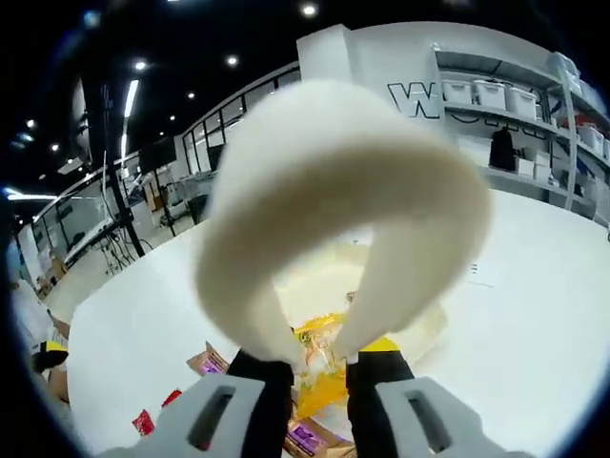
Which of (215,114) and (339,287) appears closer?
(339,287)

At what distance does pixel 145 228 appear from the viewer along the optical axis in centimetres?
290.3

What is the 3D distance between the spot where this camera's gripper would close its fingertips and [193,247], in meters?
0.437

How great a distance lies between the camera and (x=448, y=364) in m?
0.128

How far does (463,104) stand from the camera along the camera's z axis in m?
1.054

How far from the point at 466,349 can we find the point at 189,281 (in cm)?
41.2

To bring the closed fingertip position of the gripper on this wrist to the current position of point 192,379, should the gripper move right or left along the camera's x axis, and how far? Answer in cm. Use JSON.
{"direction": "left", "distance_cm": 14.0}

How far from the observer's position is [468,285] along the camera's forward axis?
0.676ft

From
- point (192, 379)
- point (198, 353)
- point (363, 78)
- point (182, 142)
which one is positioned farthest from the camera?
point (182, 142)

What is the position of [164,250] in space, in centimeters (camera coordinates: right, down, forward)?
(-41.6, 3.2, 43.8)

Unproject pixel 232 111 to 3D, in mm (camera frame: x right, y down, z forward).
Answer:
(-1860, -2828, 3532)

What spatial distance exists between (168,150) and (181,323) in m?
2.520

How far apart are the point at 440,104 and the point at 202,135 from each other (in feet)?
17.439

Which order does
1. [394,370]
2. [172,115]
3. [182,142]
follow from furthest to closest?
[182,142] > [172,115] > [394,370]

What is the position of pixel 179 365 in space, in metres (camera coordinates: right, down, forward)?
(-0.154, 0.143, 0.154)

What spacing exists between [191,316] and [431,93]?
104.10 inches

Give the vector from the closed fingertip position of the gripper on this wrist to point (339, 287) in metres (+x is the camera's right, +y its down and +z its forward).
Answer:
(0.018, 0.005, 0.115)

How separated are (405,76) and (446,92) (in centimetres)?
76.1

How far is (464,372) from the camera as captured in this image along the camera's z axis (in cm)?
11.4

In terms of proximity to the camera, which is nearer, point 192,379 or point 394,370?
point 394,370

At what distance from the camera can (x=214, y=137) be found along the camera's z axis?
161.29 inches

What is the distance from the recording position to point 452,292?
205 millimetres

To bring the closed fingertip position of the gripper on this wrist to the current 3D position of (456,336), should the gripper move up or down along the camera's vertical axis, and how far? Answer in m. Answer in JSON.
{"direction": "down", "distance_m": 0.045}

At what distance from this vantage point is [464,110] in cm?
115.4

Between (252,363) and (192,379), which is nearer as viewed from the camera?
(252,363)

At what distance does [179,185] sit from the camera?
3436 mm

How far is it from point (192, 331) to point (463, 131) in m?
2.611
